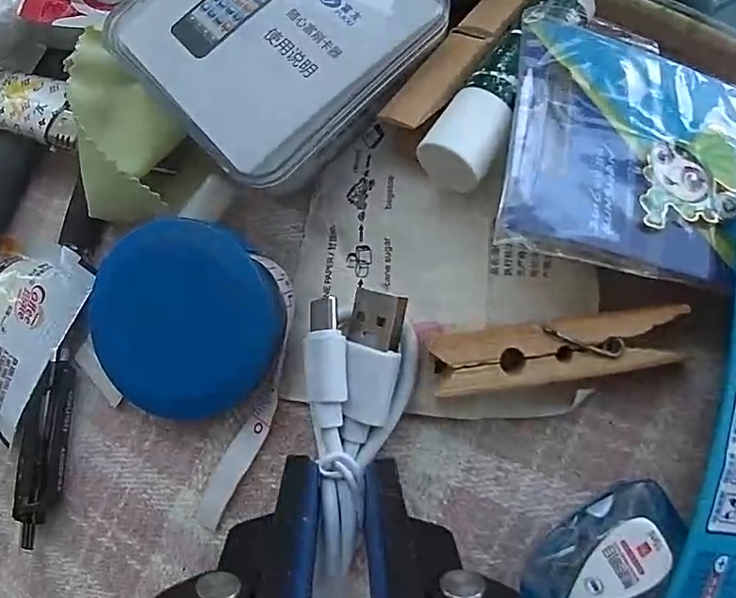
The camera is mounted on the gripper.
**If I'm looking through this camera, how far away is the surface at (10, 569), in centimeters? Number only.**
14.5

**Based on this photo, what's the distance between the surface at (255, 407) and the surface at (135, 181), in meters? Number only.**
0.070

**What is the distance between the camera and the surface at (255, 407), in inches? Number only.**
5.6

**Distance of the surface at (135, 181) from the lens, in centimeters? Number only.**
14.8

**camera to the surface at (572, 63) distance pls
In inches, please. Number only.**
4.7

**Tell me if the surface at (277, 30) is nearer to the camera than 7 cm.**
No.

